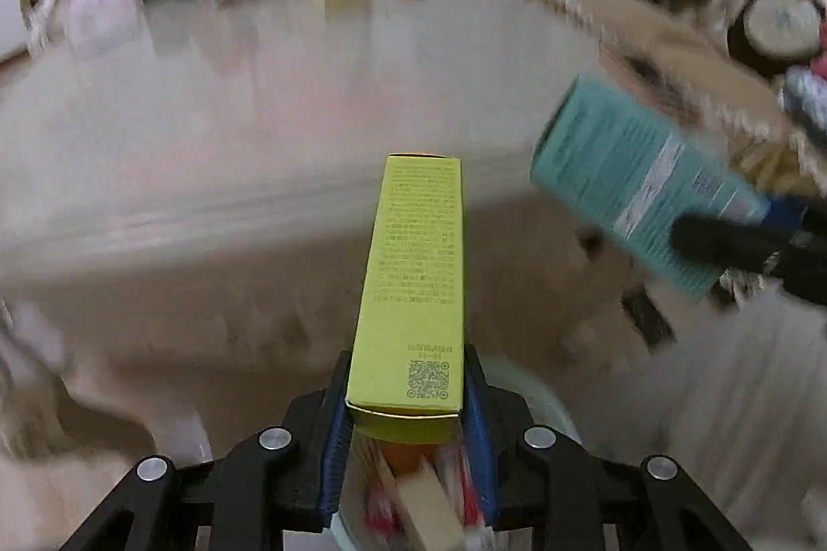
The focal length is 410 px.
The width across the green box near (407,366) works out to 2.7 cm.
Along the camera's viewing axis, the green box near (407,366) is 9.6 cm out.
